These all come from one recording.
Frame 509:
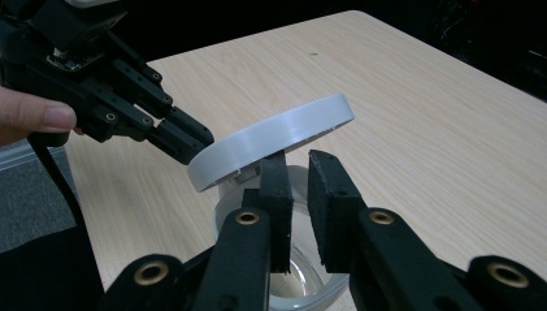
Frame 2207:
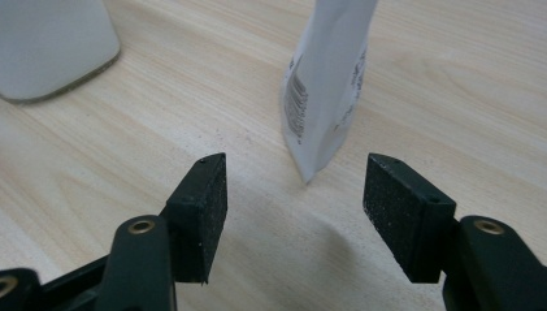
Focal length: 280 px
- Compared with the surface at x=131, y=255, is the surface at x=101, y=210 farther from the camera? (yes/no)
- yes
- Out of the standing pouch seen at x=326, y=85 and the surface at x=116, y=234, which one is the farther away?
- In this photo, of the standing pouch seen at x=326, y=85 and the surface at x=116, y=234, the more distant one is the standing pouch seen at x=326, y=85.
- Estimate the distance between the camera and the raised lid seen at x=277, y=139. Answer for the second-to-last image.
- The camera depth at the raised lid seen at x=277, y=139 is 4 inches.
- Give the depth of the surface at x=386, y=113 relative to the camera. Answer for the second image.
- The camera's distance to the surface at x=386, y=113 comes out to 6 inches.
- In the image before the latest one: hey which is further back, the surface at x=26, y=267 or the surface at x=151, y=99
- Of the surface at x=26, y=267 and the surface at x=151, y=99, the one farther from the camera is the surface at x=26, y=267.
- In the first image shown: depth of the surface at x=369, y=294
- Looking through the camera, the surface at x=369, y=294 is about 3 inches away.
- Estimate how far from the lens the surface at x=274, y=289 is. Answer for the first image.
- In camera coordinates, the surface at x=274, y=289 has a depth of 9 inches.
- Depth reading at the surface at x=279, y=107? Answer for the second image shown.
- The distance between the lens and the surface at x=279, y=107 is 6 inches.
